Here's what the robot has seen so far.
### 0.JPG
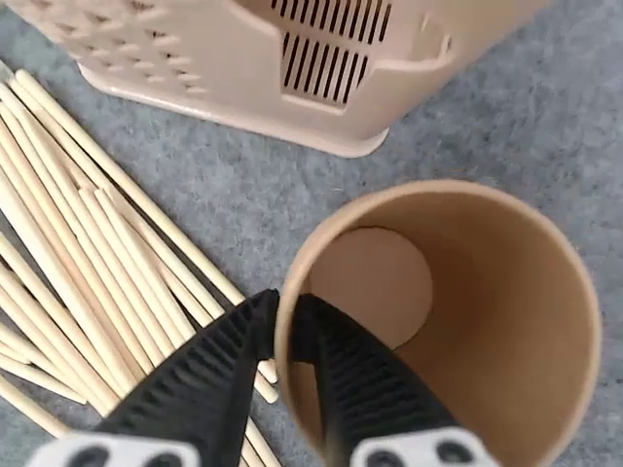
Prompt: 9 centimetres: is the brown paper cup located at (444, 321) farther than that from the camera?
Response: yes

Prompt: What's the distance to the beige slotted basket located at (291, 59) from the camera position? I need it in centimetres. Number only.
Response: 20

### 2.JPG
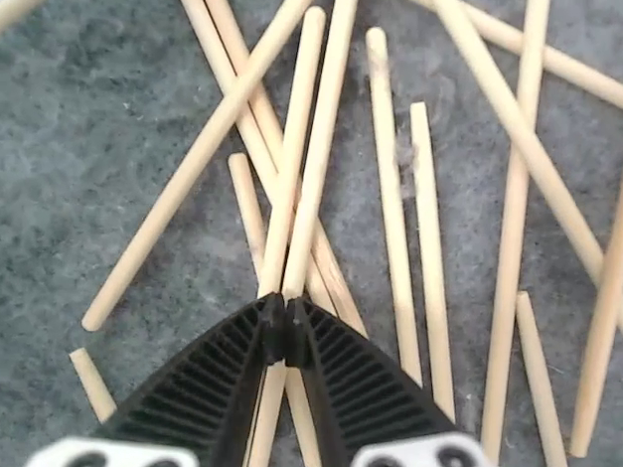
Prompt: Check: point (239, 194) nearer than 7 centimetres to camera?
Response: no

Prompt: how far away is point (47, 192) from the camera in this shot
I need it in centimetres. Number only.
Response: 13

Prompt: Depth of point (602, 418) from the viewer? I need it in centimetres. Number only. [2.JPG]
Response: 14

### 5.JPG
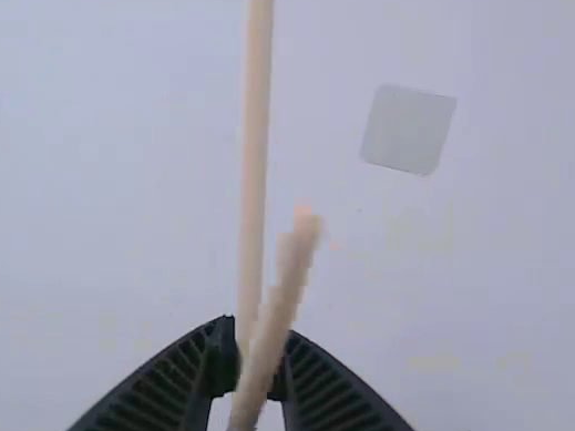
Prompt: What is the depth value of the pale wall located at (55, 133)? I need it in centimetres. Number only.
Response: 42

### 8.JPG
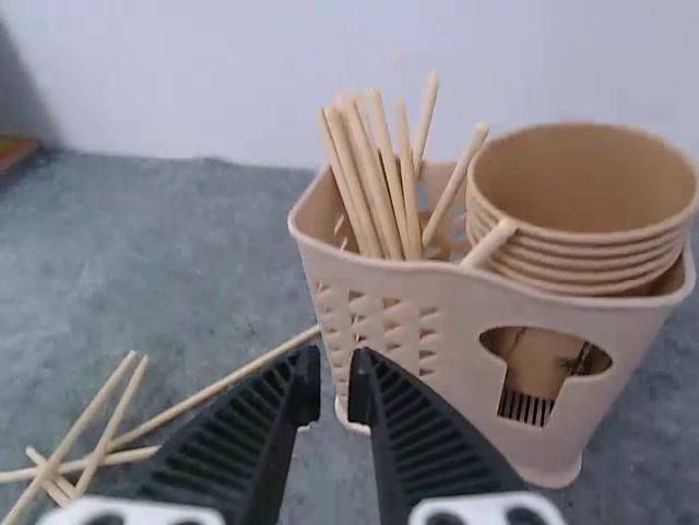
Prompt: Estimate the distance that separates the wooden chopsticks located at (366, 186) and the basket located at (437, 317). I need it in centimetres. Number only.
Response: 8

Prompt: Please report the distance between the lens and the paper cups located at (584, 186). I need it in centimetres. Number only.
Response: 21

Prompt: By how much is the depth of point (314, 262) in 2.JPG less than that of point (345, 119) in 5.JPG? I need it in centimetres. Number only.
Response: 25

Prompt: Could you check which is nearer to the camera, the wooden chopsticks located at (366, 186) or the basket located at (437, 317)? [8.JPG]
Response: basket

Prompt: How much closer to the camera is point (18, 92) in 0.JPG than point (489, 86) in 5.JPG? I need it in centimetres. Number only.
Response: 17

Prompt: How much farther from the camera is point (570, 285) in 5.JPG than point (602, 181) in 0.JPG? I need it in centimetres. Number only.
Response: 16

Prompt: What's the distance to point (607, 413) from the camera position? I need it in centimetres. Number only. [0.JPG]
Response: 22

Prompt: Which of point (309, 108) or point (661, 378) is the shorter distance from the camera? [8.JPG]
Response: point (661, 378)

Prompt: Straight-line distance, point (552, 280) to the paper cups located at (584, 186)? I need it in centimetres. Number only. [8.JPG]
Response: 6

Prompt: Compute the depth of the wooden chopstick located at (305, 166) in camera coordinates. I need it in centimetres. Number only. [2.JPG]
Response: 13

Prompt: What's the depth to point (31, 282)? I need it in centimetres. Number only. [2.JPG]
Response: 14

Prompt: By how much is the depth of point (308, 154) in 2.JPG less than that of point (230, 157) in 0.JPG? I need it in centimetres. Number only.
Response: 7

